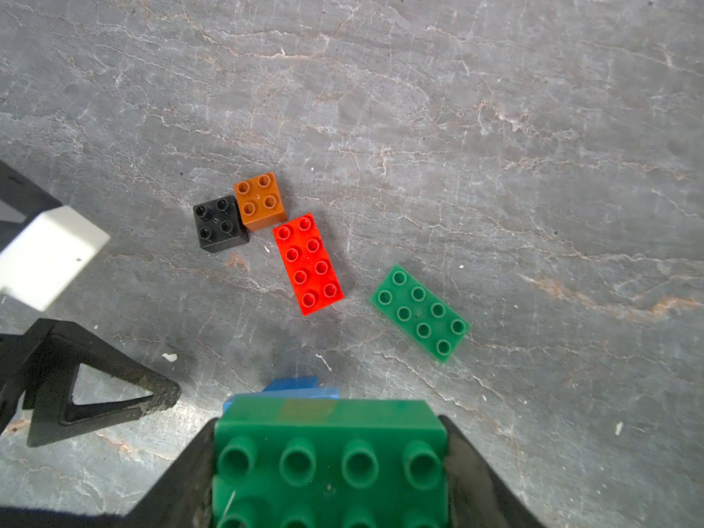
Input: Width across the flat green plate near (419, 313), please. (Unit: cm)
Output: It measures about 3.1 centimetres.
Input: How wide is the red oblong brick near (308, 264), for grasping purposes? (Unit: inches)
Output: Maybe 1.2 inches.
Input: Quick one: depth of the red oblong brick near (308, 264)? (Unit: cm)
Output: It's about 21.1 centimetres away.
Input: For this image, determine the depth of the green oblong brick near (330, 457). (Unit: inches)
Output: Estimated at 3.2 inches.
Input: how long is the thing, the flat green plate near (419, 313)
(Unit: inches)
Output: 2.5 inches or so.
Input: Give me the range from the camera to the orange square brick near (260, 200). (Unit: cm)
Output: Looks like 22.0 centimetres.
